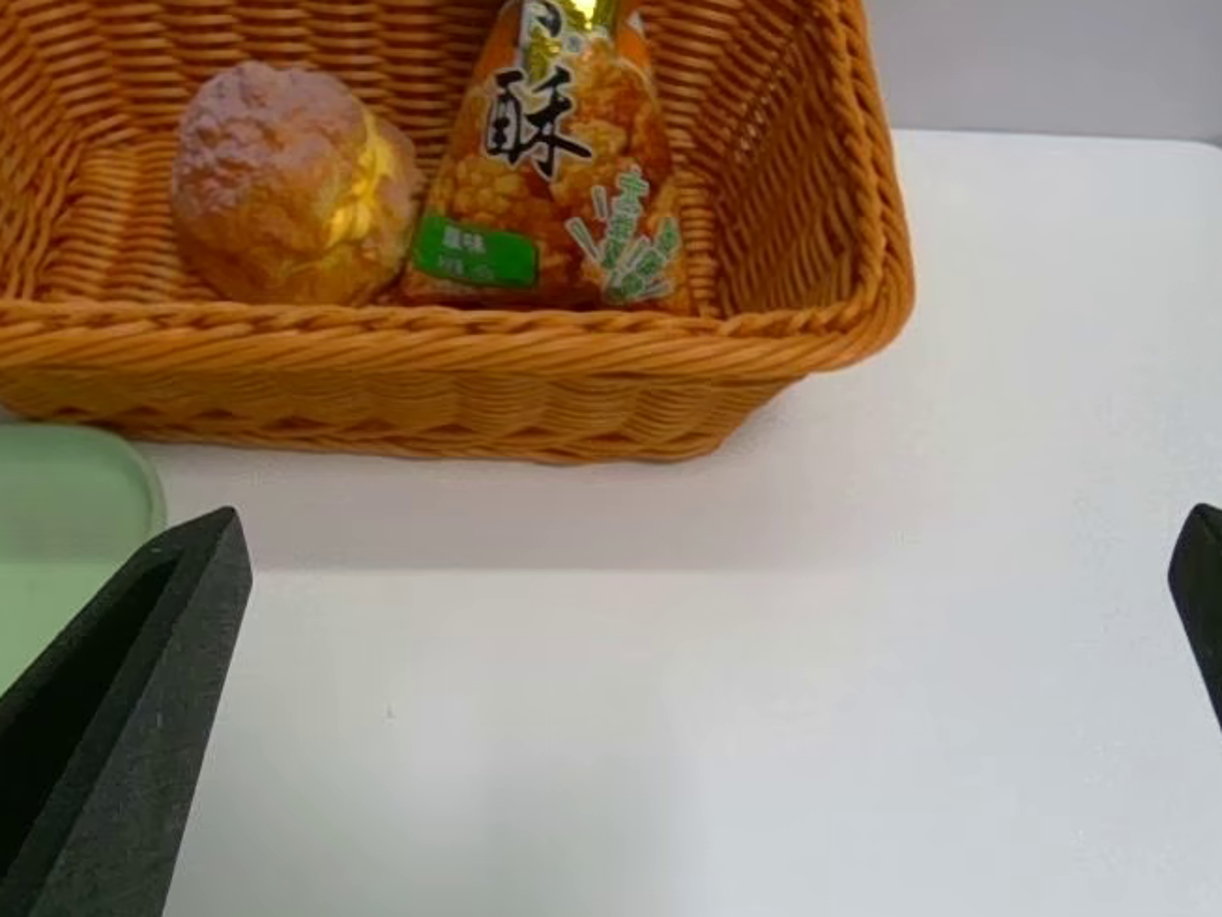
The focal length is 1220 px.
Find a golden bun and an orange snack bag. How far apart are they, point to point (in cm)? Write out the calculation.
Golden bun: at (292, 180), depth: about 35.1 cm
Orange snack bag: at (564, 163), depth: about 34.2 cm
Offset across the image: about 7.9 cm
Depth offset = 35.1 - 34.2 = 0.9 cm
Straight-line distance = sqrt(offset across the image^2 + depth offset^2) = sqrt(7.9^2 + 0.9^2) = 8.0 cm
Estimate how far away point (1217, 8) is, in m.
0.441
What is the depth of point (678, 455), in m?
0.376
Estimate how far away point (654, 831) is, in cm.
32.3
